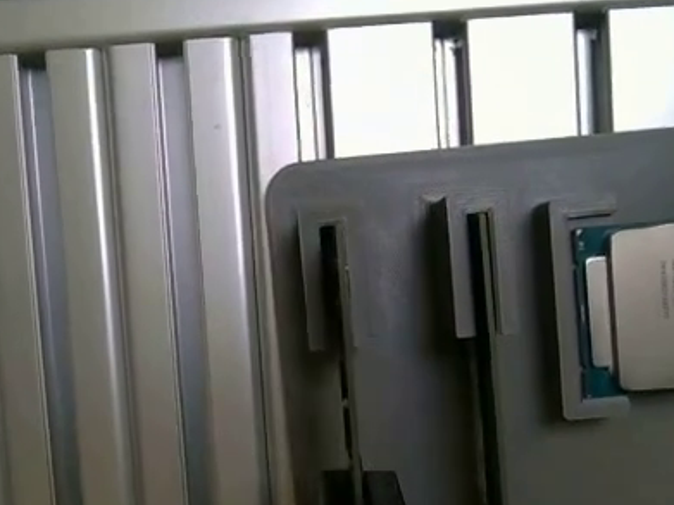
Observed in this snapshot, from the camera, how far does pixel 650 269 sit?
0.180m

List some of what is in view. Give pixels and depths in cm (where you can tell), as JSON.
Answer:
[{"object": "ram", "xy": [350, 392]}, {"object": "grey holder", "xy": [652, 480], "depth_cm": 19.1}]

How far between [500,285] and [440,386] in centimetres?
3.7

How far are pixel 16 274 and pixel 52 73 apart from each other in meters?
0.060

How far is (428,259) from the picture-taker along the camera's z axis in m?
0.193

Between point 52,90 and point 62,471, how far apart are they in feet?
0.370

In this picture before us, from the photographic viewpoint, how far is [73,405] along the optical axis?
0.639 feet

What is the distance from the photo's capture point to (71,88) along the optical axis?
200mm

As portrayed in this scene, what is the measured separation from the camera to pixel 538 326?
0.192 m

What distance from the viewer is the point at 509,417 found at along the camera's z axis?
7.52 inches

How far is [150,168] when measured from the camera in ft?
0.653

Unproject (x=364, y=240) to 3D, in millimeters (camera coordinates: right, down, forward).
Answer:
(8, -3, 193)

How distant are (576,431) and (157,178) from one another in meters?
0.141

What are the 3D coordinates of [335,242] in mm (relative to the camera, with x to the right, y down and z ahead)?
(-1, -2, 174)

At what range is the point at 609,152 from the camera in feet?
0.643
